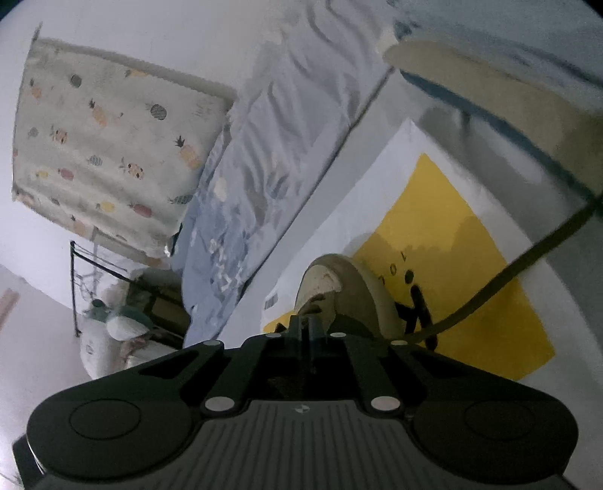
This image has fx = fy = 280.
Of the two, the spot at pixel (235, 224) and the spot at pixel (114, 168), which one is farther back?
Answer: spot at pixel (114, 168)
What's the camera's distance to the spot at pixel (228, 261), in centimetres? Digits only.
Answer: 88.9
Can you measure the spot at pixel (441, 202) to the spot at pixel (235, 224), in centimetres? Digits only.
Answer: 73.7
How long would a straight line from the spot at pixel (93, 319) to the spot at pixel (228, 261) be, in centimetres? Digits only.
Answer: 109.6
